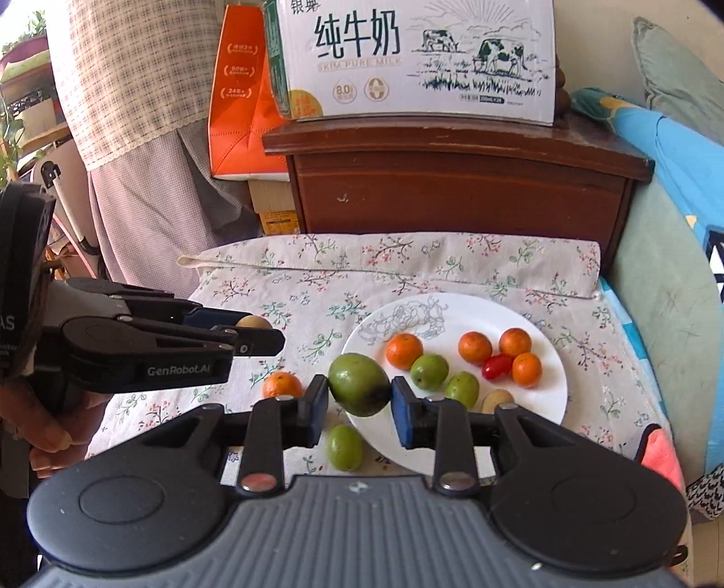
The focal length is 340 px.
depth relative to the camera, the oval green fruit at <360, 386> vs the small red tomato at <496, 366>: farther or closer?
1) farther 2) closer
2) closer

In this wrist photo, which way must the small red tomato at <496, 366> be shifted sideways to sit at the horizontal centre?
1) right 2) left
2) left

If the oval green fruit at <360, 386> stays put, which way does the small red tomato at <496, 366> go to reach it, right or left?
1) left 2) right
1) left

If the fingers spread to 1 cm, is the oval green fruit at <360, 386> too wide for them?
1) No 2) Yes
2) Yes

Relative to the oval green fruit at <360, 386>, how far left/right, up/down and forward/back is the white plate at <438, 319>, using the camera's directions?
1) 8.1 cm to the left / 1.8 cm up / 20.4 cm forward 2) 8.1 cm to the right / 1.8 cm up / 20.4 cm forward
2) 8.1 cm to the right / 1.8 cm up / 20.4 cm forward

